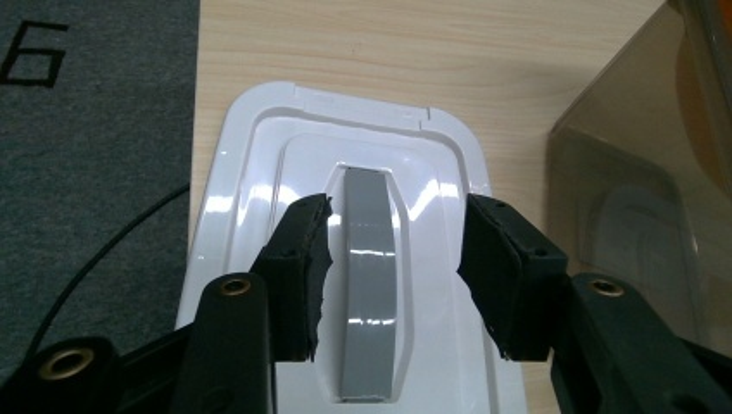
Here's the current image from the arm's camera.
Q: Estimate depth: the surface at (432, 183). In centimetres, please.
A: 24.3 centimeters
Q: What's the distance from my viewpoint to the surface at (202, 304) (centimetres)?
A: 6.6 centimeters
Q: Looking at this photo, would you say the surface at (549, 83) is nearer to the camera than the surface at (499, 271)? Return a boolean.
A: false
